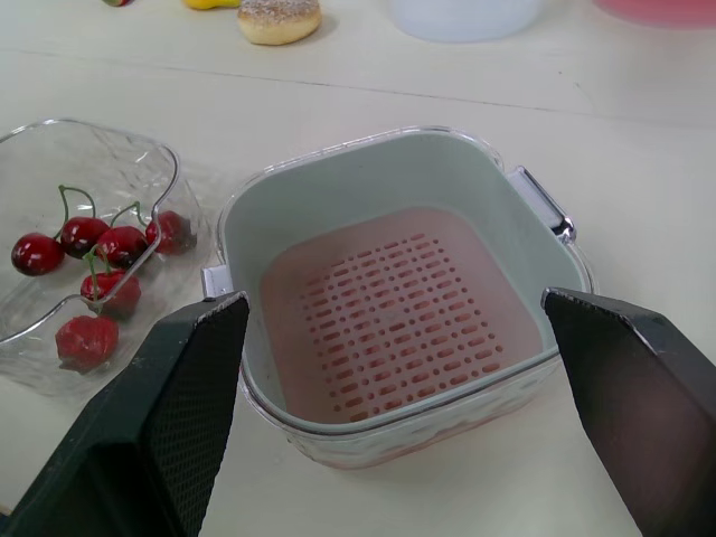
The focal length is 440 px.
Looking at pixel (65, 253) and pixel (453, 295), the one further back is pixel (65, 253).
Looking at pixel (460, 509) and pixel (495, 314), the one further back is pixel (495, 314).
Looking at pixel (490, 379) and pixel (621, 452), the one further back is pixel (490, 379).
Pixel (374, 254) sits 26.9 centimetres from the camera.
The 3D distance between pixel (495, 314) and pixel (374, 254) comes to 7.9 centimetres.
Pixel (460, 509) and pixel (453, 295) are 10.8 centimetres apart.
